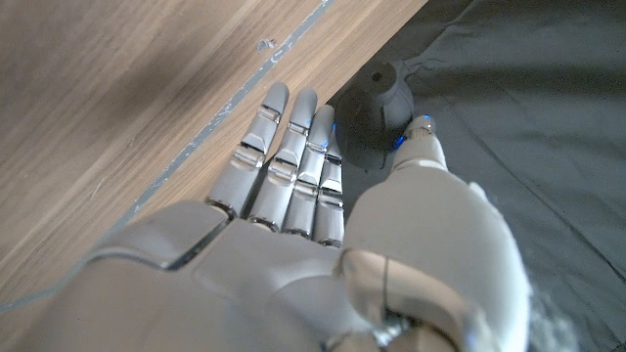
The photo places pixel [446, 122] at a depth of 0.503 m.
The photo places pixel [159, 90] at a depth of 0.189 m.
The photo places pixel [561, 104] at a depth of 0.474 m.
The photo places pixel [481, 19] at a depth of 0.488 m.
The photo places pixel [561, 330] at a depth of 0.497 m.
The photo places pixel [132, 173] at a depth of 0.239 m.
